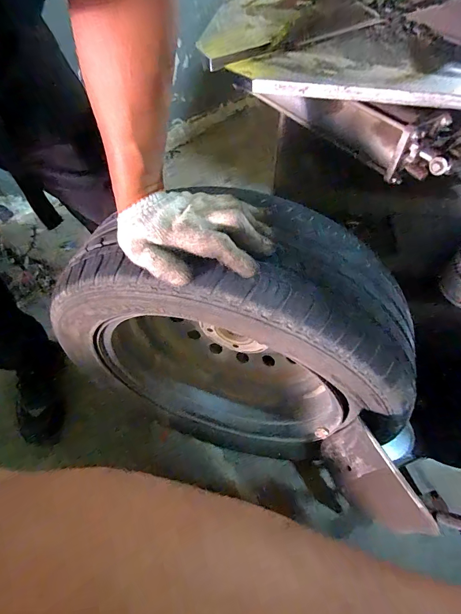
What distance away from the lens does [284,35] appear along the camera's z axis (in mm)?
442

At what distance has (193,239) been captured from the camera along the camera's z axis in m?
0.335

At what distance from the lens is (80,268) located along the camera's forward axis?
1.447 ft

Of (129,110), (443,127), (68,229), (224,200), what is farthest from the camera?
(68,229)

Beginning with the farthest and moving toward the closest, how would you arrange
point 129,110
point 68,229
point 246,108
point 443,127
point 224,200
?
point 246,108 > point 68,229 > point 443,127 > point 224,200 > point 129,110

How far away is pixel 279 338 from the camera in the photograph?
0.371m

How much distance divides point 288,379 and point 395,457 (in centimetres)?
26.1

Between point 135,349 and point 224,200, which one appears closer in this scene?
point 224,200

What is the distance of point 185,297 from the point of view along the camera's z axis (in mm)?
364

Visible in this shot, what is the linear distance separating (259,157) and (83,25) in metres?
1.539

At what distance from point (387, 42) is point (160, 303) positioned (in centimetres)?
45.1

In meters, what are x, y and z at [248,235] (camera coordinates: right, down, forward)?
(0.018, -0.074, 0.348)

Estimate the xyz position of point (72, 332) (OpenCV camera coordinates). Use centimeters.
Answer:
(-25.5, 4.1, 54.1)

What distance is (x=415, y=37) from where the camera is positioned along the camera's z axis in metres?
0.442

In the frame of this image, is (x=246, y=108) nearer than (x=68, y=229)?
No

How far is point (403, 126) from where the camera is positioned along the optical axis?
43.7 centimetres

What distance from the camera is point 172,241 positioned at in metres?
0.340

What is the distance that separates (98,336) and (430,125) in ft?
1.955

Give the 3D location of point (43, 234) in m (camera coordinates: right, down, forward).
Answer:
(-0.698, -0.269, 1.256)

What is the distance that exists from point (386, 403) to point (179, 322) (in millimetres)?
506

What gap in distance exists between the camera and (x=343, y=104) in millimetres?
488

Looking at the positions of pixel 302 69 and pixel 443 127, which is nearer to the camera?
pixel 302 69

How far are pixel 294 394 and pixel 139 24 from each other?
2.260ft
